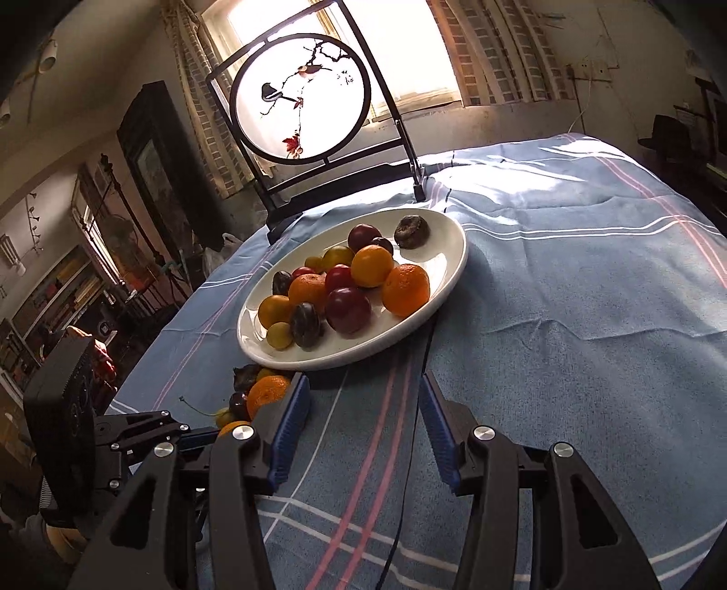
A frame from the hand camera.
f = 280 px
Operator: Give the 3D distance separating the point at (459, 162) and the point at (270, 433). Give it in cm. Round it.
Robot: Approx. 64 cm
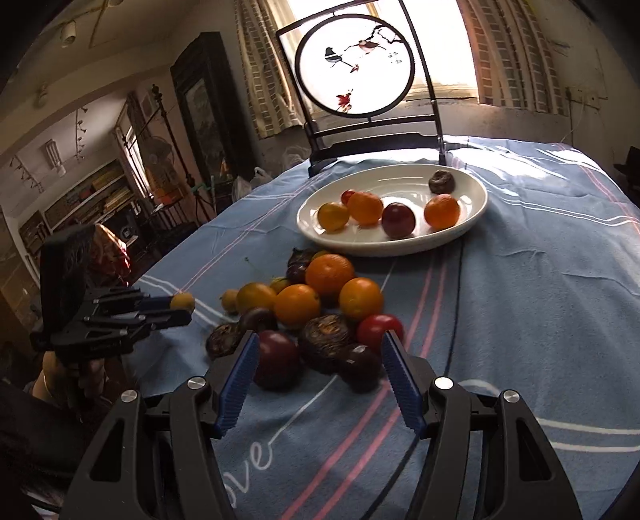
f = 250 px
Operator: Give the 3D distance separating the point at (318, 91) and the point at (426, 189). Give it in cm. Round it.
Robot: Approx. 42 cm
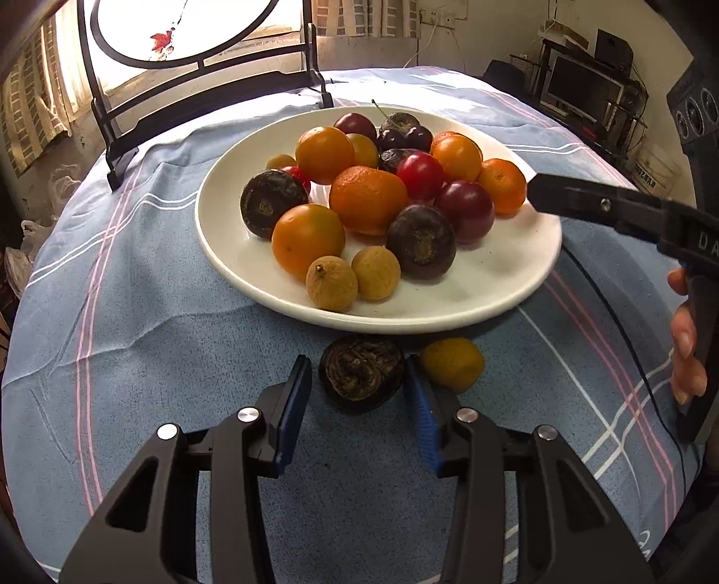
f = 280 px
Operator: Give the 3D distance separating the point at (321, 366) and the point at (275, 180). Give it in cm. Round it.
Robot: Approx. 11 cm
